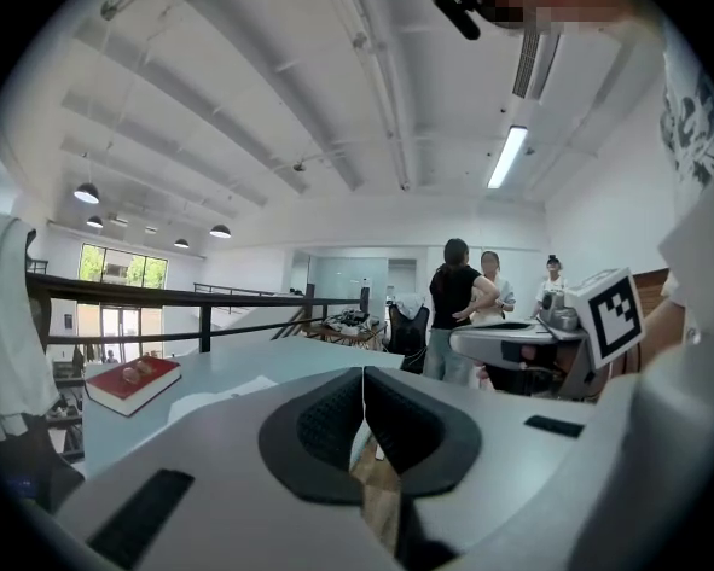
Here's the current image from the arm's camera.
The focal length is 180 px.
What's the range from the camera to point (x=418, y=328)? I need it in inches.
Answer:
Point (x=418, y=328) sits about 84.3 inches away.
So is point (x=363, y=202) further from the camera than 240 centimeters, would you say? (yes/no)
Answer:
yes
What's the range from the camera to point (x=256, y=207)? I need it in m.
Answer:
About 4.966 meters.
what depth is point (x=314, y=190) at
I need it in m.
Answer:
4.481 meters, roughly.
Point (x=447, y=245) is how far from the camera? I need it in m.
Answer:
1.301 meters from the camera.
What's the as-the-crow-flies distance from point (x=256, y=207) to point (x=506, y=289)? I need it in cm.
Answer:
Just about 623.7 centimeters.
